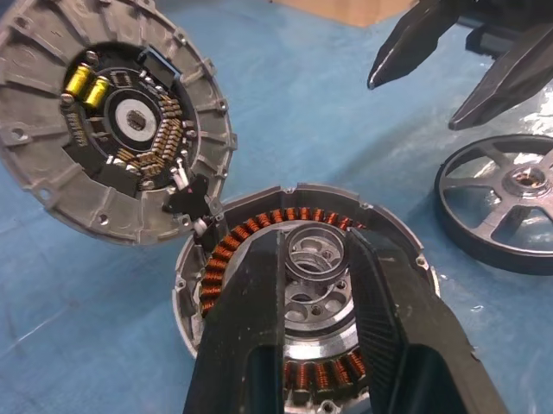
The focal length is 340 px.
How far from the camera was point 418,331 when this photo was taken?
6.0 cm

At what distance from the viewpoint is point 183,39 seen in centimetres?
13.8

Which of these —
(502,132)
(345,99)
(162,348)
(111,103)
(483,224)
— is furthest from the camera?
(345,99)

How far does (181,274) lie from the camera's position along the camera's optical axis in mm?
132

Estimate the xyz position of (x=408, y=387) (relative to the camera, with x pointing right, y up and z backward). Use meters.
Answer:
(0.024, -0.033, -0.062)

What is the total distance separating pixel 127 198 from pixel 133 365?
69mm

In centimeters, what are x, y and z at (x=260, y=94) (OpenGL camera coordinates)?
(-1.5, 9.7, -29.0)

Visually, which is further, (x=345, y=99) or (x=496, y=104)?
(x=345, y=99)

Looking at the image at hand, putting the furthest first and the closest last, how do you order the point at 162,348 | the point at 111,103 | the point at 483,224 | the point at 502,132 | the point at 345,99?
the point at 345,99 → the point at 502,132 → the point at 483,224 → the point at 162,348 → the point at 111,103

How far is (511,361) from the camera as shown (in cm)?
13.8

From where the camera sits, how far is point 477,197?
0.669 ft

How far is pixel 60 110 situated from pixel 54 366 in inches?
4.05

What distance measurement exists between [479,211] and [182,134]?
0.548 ft

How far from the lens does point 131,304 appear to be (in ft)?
0.516

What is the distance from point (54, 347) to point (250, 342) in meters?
0.129

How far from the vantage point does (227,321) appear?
0.211 ft

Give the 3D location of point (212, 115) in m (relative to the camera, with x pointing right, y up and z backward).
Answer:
(-0.029, 0.041, -0.149)

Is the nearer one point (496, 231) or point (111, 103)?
point (111, 103)

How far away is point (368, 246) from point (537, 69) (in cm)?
11.0

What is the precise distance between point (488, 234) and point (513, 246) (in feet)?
0.091

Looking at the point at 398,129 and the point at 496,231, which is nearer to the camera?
the point at 496,231

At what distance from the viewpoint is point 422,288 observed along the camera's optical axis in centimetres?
7.0

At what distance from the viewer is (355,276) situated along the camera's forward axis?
0.090 metres
